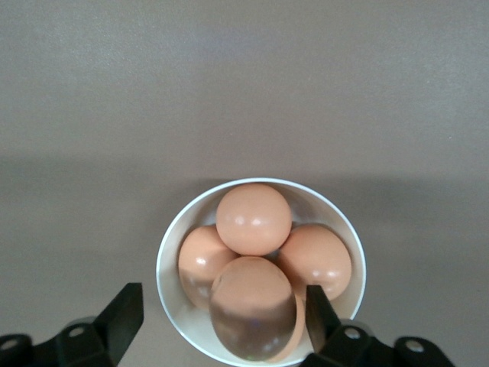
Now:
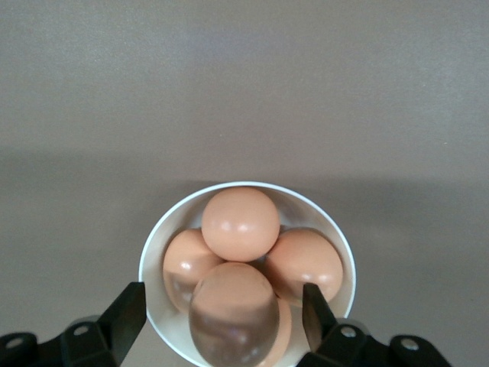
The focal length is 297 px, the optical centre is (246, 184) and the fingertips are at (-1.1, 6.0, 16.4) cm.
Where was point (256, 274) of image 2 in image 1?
[272, 267]
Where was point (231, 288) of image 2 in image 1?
[248, 281]
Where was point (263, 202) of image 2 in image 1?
[275, 198]
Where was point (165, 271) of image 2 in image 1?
[180, 267]
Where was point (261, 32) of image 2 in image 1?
[269, 33]
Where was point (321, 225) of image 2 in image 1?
[331, 221]
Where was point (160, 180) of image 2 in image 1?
[172, 179]
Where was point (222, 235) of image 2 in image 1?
[237, 230]
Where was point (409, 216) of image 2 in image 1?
[416, 210]
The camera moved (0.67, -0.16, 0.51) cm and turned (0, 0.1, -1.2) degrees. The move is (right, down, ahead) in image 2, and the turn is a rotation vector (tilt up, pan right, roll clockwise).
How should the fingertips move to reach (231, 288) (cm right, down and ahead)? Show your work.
Same point in image 1: (248, 281)
Lens distortion: small
Without the rotation = (248, 281) rotated by (0, -0.1, 1.2) degrees = (245, 281)
Disparity in x = 245 - 231 = 14 px
Pixels from centre = 245 - 246 = -1 px
Depth = (focal length · move right - pixels from centre · move ahead) / disparity = (297 · 0.67 - (-1) · 0.51) / 14 = (198.99 - (-0.51)) / 14 = 199.5 / 14 = 14.2 cm
Right of the camera = (x - centre x) · depth / focal length = (231 - 246) · 14.2 / 297 = -0.7 cm
Down from the camera = (y - centre y) · depth / focal length = (288 - 184) · 14.2 / 297 = 5.0 cm
From the fingertips = (right, down, depth) - fingertips = (-0.7, 5.0, 14.2) - (-1.1, 6.0, 16.4) = (0.4, -1.0, -2.2) cm
Between the fingers? maybe
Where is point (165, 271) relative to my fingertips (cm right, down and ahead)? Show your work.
Same point in image 1: (180, 267)
Lens distortion: small
Without the rotation = (180, 267) rotated by (0, -0.1, 1.2) degrees = (178, 266)
Disparity in x = 178 - 165 = 13 px
Pixels from centre = 178 - 246 = -68 px
Depth = (focal length · move right - pixels from centre · move ahead) / disparity = (297 · 0.67 - (-68) · 0.51) / 13 = (198.99 - (-34.68)) / 13 = 233.67 / 13 = 18.0 cm
Right of the camera = (x - centre x) · depth / focal length = (165 - 246) · 18.0 / 297 = -4.9 cm
Down from the camera = (y - centre y) · depth / focal length = (271 - 184) · 18.0 / 297 = 5.3 cm
From the fingertips = (right, down, depth) - fingertips = (-4.9, 5.3, 18.0) - (-1.1, 6.0, 16.4) = (-3.8, -0.7, 1.6) cm
Between the fingers? no
